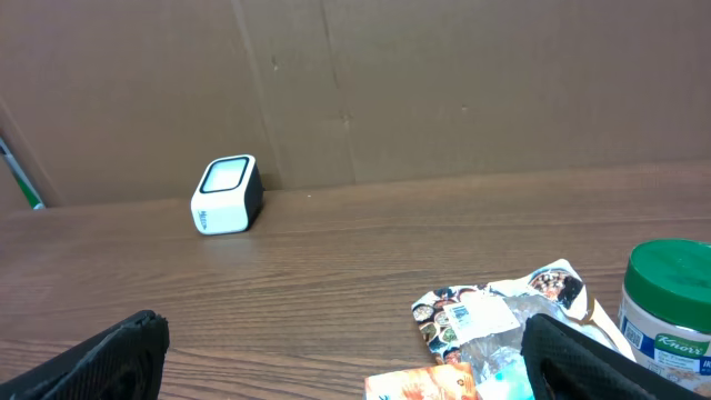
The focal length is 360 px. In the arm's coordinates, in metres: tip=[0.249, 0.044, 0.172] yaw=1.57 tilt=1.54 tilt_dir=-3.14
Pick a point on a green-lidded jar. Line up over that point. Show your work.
Green-lidded jar: at (664, 307)
Going straight down, the gripper lands: below the image
Gap right in the image: about 0.175 m
Gap up in the image: about 0.099 m
Image right, in the arm's axes = (cos(yaw), sin(yaw)) = (cos(1.57), sin(1.57)) = (0.001, 1.000)
Image up, in the arm's axes = (-sin(yaw), cos(yaw)) = (-1.000, 0.001)
Move = gap right * image right + gap up * image up = 0.175 * (0.001, 1.000) + 0.099 * (-1.000, 0.001) = (-0.099, 0.175) m
New position = tip + move = (0.249, 0.044) + (-0.099, 0.175) = (0.150, 0.219) m
Length of the move = sqrt((-0.099)^2 + 0.175^2) = 0.201 m
Lined up before moving (within 0.02 m)? 0.201 >= 0.02, so no
